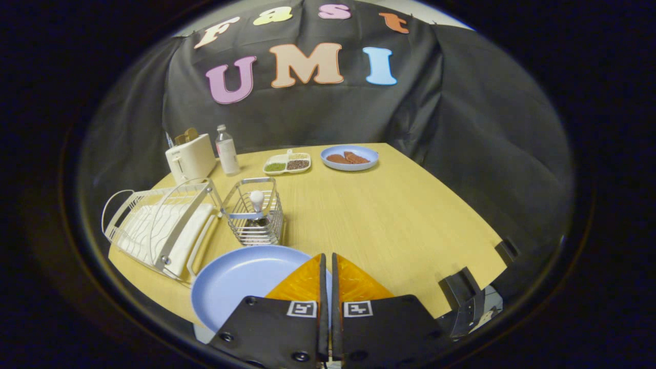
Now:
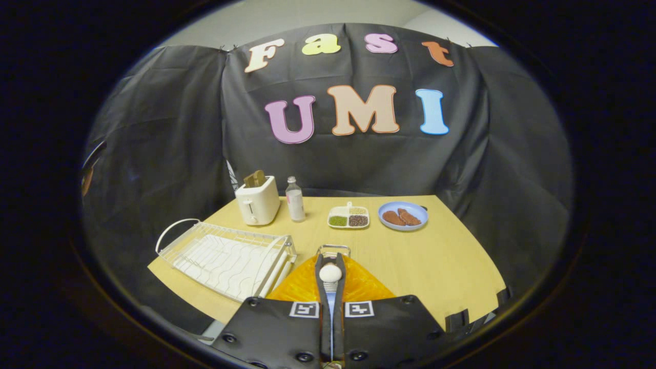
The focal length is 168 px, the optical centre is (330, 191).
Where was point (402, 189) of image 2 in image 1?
[348, 140]
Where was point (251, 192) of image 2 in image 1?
[179, 148]
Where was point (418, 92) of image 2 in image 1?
[365, 49]
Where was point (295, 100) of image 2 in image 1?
[236, 62]
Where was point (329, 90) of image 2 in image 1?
[271, 49]
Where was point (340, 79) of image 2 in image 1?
[284, 40]
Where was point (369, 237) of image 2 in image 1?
[310, 180]
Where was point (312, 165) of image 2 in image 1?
[251, 122]
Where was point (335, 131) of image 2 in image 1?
[274, 84]
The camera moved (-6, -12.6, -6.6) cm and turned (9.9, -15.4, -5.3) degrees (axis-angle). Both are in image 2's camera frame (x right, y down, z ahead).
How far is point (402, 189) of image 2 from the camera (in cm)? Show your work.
Same point in image 1: (348, 140)
Lens distortion: too large to triangulate
Depth by eye ≈ 87.0 cm
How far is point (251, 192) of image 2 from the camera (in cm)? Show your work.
Same point in image 1: (179, 148)
Lens distortion: too large to triangulate
Depth by eye ≈ 56.3 cm
